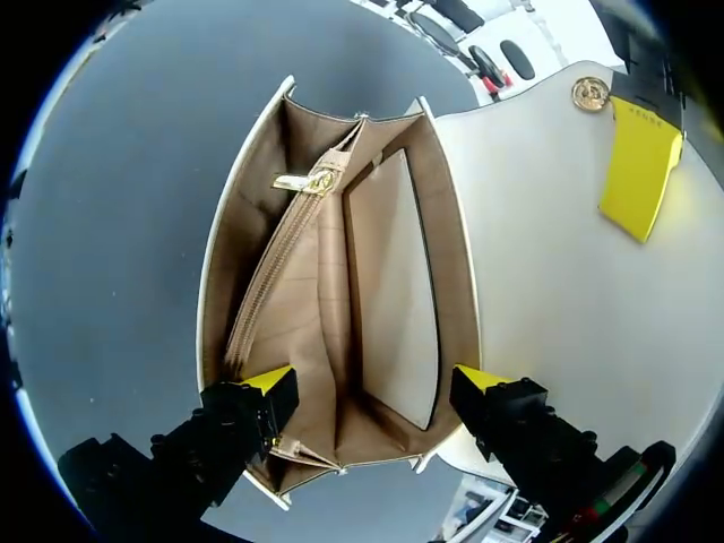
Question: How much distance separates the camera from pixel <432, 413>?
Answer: Approximately 5in.

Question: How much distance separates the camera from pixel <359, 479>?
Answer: Approximately 8in.

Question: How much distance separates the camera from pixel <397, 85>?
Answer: Approximately 10in.

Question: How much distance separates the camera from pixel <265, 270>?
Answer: Approximately 3in.

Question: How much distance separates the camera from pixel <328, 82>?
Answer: Approximately 8in.

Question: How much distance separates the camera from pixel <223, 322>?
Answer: Approximately 3in.

